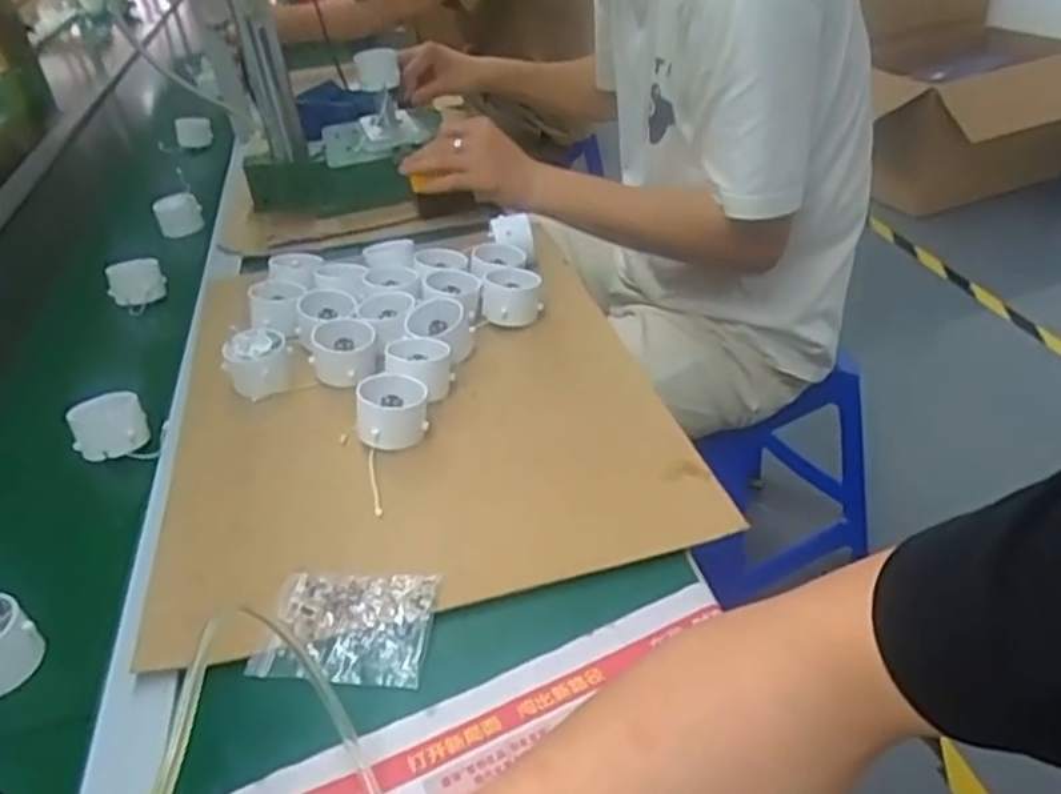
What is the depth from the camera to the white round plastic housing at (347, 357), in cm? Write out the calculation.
Edges: (343, 317), (343, 388)
True size across the view ≈ 5.8 cm
Size in pixels = 388 - 317 = 71 px
Focal length ≈ 840 px
Depth = focal length · true size / size in pixels = 840 · 5.8 / 71 = 68.6 cm
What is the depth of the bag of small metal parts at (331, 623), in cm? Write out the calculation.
Edges: (246, 663), (420, 676)
True size across the view ≈ 9.9 cm
Size in pixels = √((420 - 246)² + (676 - 663)²) = 174 px
Depth = focal length · true size / size in pixels = 840 · 9.9 / 174 = 47.8 cm
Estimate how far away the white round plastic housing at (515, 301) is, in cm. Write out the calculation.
Edges: (481, 297), (540, 297)
True size across the view ≈ 5.3 cm
Size in pixels = 540 - 481 = 59 px
Depth = focal length · true size / size in pixels = 840 · 5.3 / 59 = 75.5 cm
